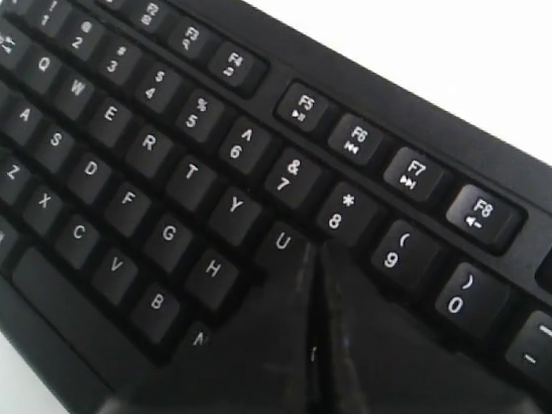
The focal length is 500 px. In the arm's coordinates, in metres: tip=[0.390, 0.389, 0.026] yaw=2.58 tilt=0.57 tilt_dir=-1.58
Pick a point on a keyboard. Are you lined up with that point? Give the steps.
Keyboard: at (182, 142)
Going straight down, the gripper lands at: (333, 294)
Error right in the picture ≈ -0.052 m
Error up in the picture ≈ 0.044 m
Picture right, in the arm's axes = (cos(yaw), sin(yaw)) = (cos(2.58), sin(2.58)) = (-0.846, 0.533)
Picture up, in the arm's axes = (-sin(yaw), cos(yaw)) = (-0.533, -0.846)
Move = error right × picture right + error up × picture up = -0.052 × (-0.846, 0.533) + 0.044 × (-0.533, -0.846) = (0.021, -0.065) m
Goal = tip + move = (0.390, 0.389) + (0.021, -0.065) = (0.411, 0.324) m
Distance to move = √(0.021² + (-0.065)²) = 0.068 m
Lined up (within 0.02 m)? 0.068 ≥ 0.02, so no
